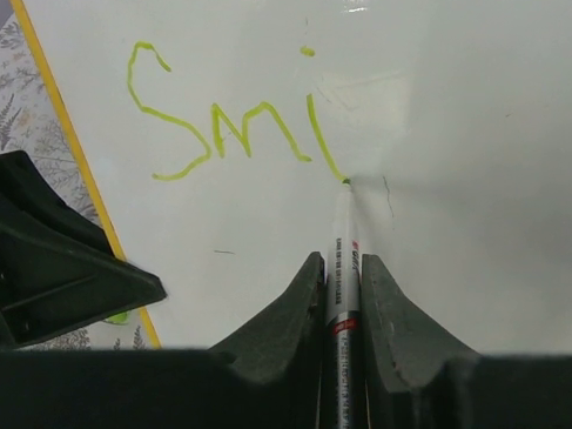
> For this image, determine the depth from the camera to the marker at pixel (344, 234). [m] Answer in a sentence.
Its depth is about 0.142 m.
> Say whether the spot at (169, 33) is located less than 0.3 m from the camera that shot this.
Yep
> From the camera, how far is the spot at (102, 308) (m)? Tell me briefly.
0.291 m from the camera.
